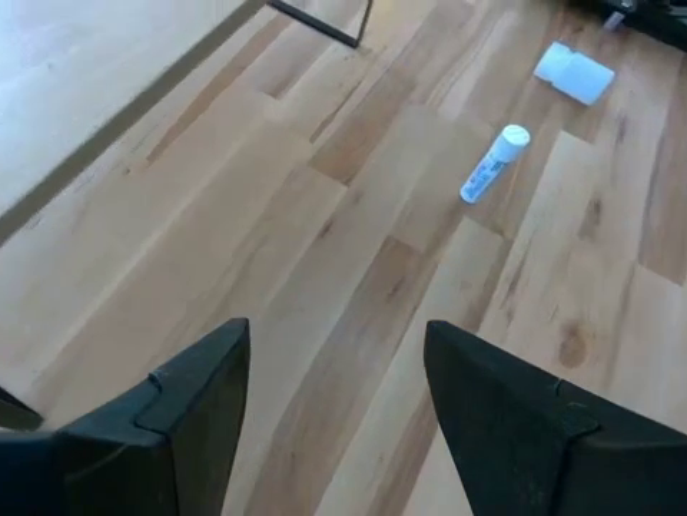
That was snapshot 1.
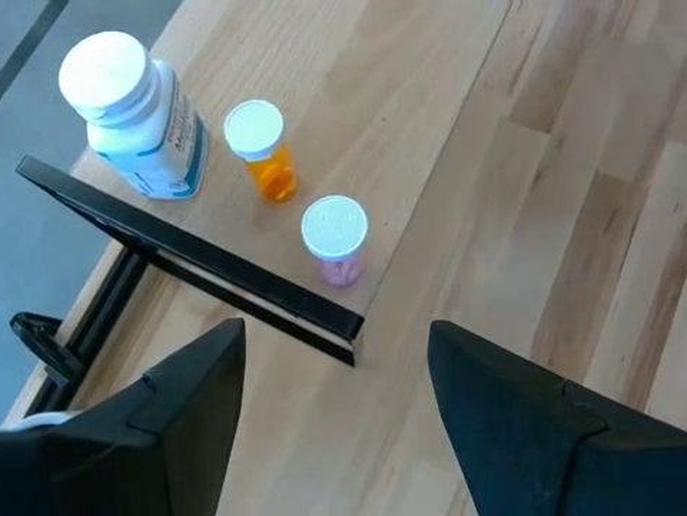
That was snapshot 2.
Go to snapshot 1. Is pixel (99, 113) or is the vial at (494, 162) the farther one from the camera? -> the vial at (494, 162)
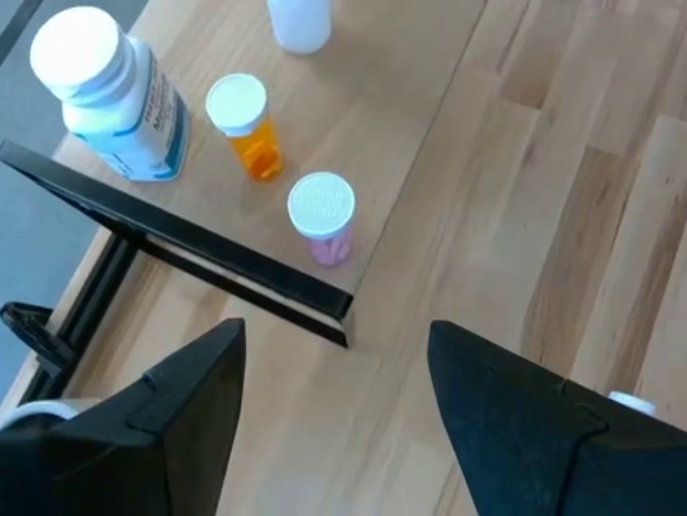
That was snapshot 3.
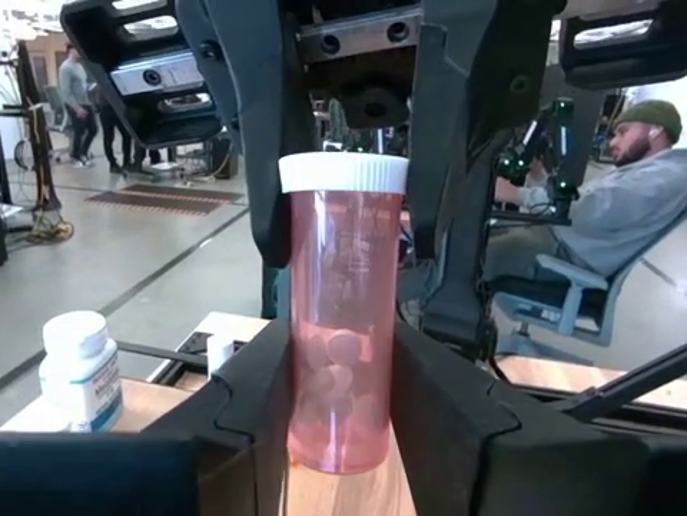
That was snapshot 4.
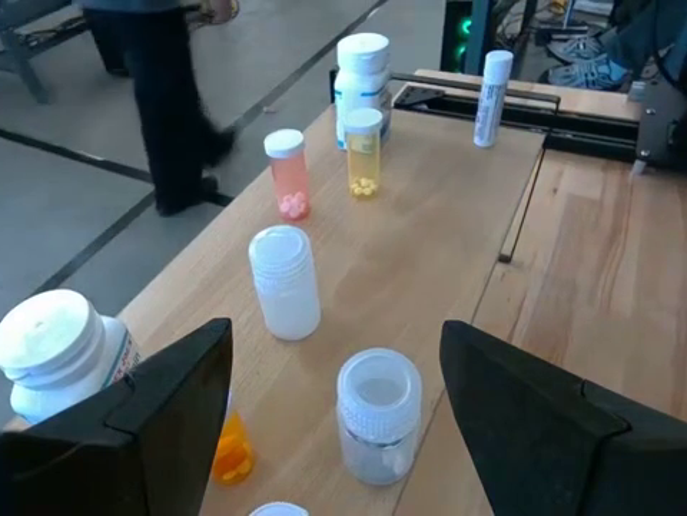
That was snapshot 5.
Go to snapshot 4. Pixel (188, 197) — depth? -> 202.7 in
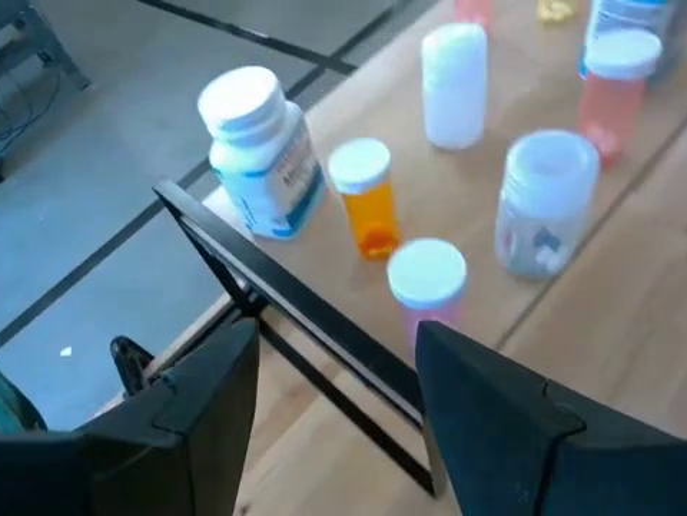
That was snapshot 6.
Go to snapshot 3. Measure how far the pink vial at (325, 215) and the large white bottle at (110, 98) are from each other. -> 4.0 in
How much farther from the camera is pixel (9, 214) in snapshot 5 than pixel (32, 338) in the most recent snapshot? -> 17.2 in
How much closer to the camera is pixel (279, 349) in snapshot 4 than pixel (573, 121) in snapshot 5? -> 23.0 in
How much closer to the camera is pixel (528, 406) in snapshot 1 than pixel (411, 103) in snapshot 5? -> 26.1 in
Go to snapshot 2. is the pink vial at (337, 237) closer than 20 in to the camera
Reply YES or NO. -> YES
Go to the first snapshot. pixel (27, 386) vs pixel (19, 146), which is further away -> pixel (27, 386)
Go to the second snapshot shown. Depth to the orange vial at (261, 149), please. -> 7.7 in
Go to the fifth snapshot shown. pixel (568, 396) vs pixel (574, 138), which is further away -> pixel (574, 138)
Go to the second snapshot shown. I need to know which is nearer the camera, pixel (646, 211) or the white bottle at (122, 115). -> the white bottle at (122, 115)
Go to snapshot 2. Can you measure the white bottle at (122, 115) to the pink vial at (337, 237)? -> 4.1 in
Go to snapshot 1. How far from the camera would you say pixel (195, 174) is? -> 13.5 in
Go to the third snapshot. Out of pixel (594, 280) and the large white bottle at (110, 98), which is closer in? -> the large white bottle at (110, 98)
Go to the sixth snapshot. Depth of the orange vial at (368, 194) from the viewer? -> 8.0 in
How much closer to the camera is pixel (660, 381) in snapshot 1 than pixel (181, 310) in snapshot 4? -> 92.1 in
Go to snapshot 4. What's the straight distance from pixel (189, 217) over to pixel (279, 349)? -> 184.0 in
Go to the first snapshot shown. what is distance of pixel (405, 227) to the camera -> 14.2 in
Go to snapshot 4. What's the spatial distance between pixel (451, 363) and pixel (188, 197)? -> 213.4 in
